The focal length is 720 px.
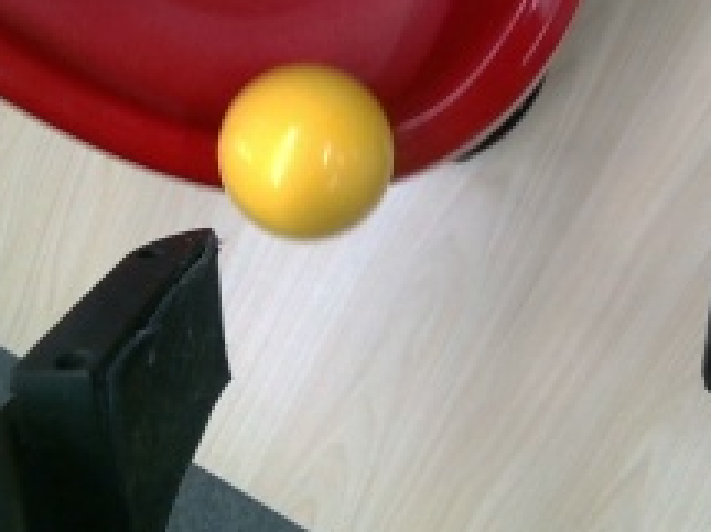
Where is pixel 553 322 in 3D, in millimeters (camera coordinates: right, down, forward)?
(129, 36, 461)

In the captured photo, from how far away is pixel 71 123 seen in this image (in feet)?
0.447

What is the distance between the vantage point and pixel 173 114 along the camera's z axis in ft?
0.469

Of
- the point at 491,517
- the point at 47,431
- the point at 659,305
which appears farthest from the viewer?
the point at 491,517

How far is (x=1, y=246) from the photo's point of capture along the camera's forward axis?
1.728 feet

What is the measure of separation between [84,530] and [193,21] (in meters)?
0.103

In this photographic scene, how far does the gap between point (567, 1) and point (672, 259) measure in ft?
1.135

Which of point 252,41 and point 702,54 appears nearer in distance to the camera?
point 252,41

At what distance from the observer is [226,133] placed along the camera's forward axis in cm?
12.1

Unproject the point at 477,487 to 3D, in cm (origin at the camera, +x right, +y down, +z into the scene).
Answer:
(8.4, 15.0, 49.2)

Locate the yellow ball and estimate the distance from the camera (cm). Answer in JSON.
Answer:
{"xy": [305, 150], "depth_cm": 11.6}

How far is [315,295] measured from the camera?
0.488 m

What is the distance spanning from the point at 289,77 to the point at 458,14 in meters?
0.046

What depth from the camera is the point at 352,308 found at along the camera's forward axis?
48.4 cm

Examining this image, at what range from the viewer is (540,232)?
1.483ft

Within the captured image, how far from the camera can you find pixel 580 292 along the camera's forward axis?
1.490ft

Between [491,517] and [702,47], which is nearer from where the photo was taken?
[702,47]

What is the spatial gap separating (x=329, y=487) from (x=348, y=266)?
15.9 cm
